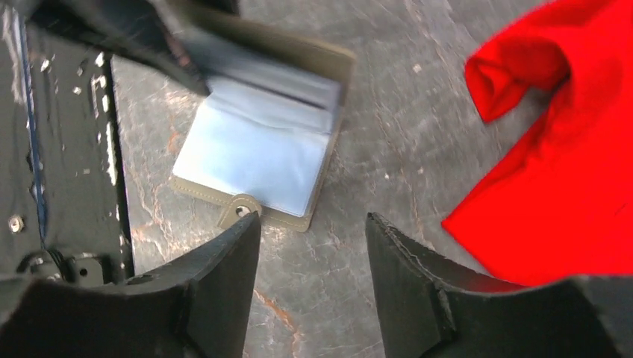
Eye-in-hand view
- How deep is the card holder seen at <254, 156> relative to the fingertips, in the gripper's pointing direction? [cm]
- Roughly 7.8 cm
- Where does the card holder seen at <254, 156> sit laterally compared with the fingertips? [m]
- Left 0.042 m
